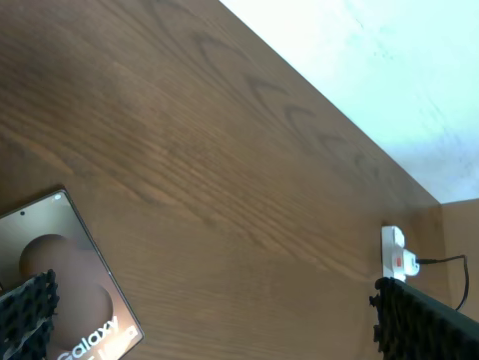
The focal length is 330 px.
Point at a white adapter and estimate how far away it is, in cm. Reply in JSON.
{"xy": [401, 266], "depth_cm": 67.4}
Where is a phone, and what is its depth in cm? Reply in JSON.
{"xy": [33, 241], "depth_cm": 26.8}
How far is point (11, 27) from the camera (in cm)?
29.7
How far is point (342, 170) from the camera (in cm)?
67.1
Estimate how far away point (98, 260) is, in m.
0.299
